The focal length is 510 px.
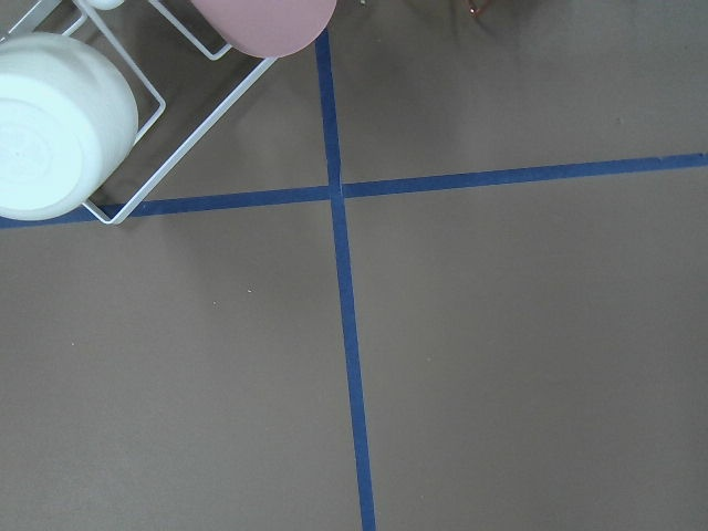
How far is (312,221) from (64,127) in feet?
0.591

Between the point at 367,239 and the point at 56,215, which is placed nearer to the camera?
the point at 56,215

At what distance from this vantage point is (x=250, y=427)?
14.08 inches

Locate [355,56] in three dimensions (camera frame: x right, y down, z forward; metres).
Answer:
(0.001, -0.142, 0.345)

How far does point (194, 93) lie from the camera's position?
33.8 cm

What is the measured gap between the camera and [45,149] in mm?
191

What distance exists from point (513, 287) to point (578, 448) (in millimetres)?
128

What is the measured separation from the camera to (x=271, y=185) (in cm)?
34.7

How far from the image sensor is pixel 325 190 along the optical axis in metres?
0.350

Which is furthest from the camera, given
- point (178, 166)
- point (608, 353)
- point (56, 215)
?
point (608, 353)

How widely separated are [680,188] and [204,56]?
0.341 metres

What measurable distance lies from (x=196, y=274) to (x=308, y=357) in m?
0.095

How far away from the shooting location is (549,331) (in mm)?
365

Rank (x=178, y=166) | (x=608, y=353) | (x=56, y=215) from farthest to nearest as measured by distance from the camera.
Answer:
(x=608, y=353)
(x=178, y=166)
(x=56, y=215)

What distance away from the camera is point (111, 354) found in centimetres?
34.8

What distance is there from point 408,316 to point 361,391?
6.2cm

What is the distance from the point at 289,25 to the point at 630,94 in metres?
0.243

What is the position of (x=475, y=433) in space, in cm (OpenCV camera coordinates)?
(8.6, 11.7, 36.7)

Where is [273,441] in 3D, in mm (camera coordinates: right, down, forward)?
(-56, 121, 359)

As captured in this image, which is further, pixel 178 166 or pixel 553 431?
pixel 553 431

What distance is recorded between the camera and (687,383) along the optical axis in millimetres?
374

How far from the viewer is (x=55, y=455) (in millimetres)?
351
